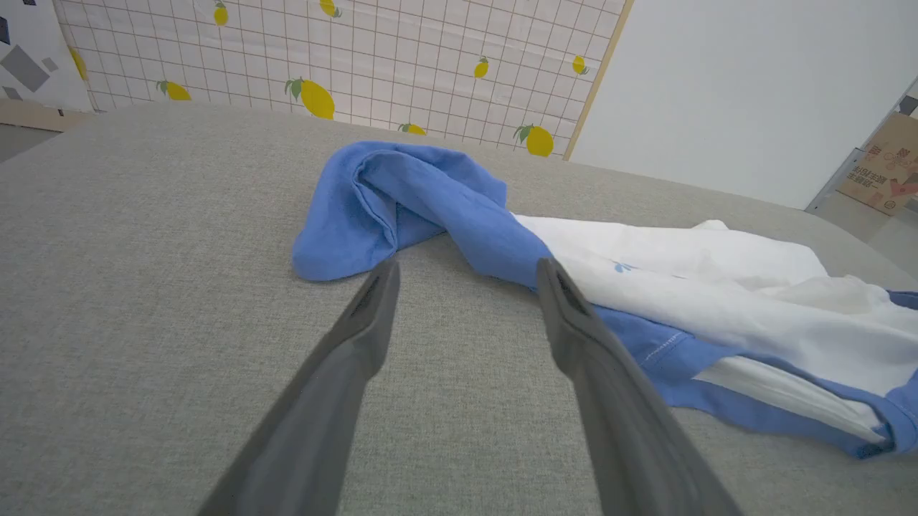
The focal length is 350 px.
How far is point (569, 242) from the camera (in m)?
0.263
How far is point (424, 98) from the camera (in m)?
0.890
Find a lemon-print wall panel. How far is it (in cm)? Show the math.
Position in the image: (323, 56)
Endpoints: (87, 78), (595, 78)
Size in the image = 595 − 87 = 508 px
Physical size ≈ 125.8 cm
Depth = focal length × physical size ÷ size in the image = 350 × 125.8 ÷ 508 = 86.7 cm
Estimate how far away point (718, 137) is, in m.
1.176
